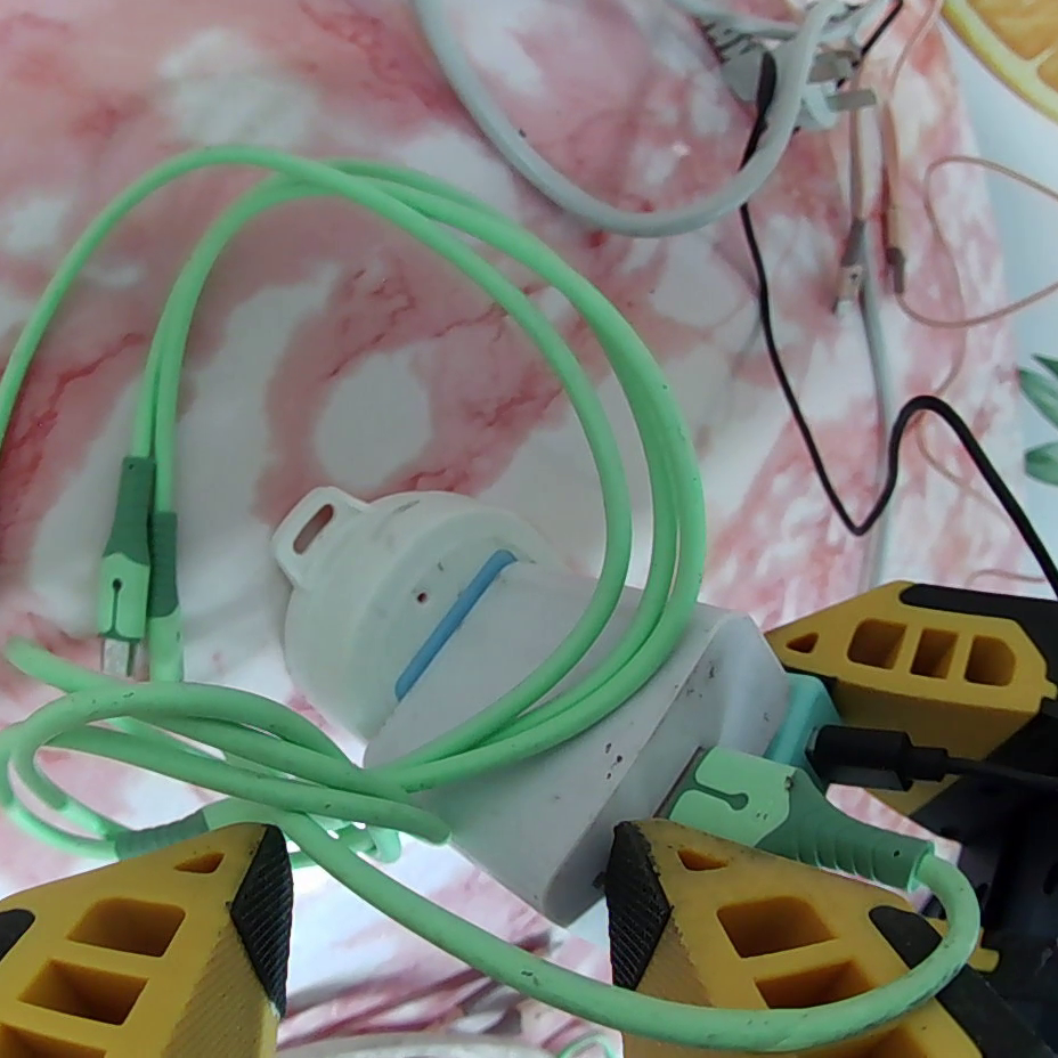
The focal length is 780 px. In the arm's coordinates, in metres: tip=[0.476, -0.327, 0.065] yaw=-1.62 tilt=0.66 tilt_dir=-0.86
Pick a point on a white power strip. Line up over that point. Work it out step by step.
White power strip: pixel (534, 791)
Spot straight below the gripper: (402, 832)
Offset right in the picture ≈ 0.016 m
Offset up in the picture ≈ 0.005 m
Picture right, in the arm's axes = (cos(yaw), sin(yaw)) = (cos(-1.62), sin(-1.62)) = (-0.049, -0.999)
Picture up, in the arm's axes = (-sin(yaw), cos(yaw)) = (0.999, -0.049)
Move = offset right * picture right + offset up * picture up = 0.016 * (-0.049, -0.999) + 0.005 * (0.999, -0.049) = (0.004, -0.016) m
Target = tip + move = (0.476, -0.327) + (0.004, -0.016) = (0.480, -0.343) m
Length of the move = sqrt(0.004^2 + (-0.016)^2) = 0.016 m
Lined up before moving (within 0.02 m)? 0.016 < 0.02, so yes
